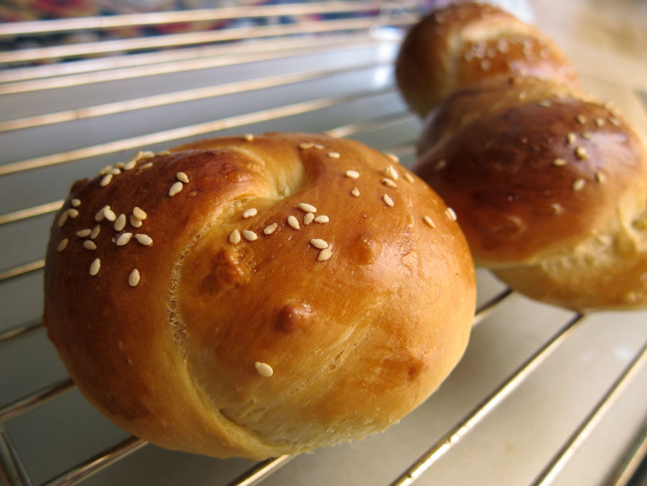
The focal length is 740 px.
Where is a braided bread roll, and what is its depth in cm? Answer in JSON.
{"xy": [258, 293], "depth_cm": 12.6}
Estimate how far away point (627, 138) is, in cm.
17.2
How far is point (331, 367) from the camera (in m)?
0.129
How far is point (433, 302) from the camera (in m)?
0.136
